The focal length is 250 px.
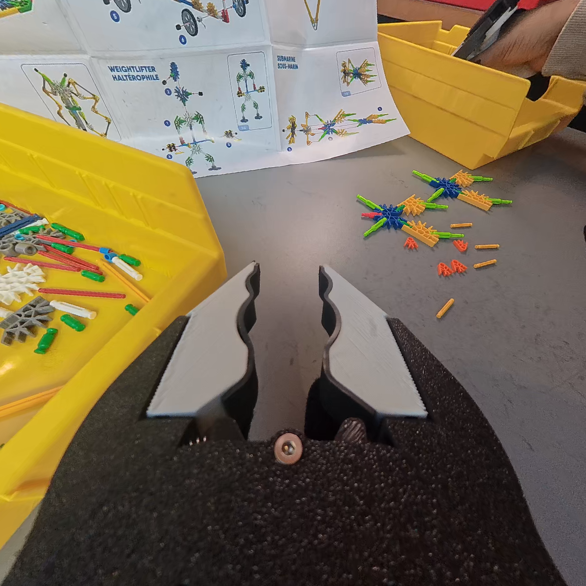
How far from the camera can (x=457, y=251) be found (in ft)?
0.837

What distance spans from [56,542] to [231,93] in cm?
38.8

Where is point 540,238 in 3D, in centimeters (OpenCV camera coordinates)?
(27.7, -6.1, 27.5)

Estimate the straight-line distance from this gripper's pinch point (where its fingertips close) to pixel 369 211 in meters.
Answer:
0.181

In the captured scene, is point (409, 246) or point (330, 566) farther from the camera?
point (409, 246)

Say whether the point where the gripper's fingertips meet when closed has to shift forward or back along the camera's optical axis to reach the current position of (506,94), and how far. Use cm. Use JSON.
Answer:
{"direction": "forward", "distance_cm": 13.1}

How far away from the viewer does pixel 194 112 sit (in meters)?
0.300

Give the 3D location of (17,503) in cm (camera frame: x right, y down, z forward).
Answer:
(-10.9, 8.3, 9.7)

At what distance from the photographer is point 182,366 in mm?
75

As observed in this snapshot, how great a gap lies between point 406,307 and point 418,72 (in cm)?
35.8

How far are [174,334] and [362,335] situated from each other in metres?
0.066

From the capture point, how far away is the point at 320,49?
0.331m

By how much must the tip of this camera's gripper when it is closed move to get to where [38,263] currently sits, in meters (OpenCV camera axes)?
(-0.210, -0.010, 0.050)

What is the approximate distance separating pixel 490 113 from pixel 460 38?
0.287 meters

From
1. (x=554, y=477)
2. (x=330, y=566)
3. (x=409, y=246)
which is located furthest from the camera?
(x=409, y=246)

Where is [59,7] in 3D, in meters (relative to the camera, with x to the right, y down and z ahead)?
(-0.198, -0.242, 0.208)

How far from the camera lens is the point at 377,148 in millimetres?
378

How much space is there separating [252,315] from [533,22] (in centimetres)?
49.5

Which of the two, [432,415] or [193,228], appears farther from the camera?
[193,228]

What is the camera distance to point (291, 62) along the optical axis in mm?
316

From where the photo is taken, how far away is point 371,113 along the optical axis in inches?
14.36

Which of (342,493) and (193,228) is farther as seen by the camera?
(193,228)

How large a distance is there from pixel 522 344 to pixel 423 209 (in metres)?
0.167

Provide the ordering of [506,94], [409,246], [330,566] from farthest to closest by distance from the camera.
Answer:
[506,94] → [409,246] → [330,566]

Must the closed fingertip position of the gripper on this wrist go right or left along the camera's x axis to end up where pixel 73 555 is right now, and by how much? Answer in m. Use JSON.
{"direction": "left", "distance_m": 0.035}

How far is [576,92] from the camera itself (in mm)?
371

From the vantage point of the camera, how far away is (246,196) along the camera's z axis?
290 mm
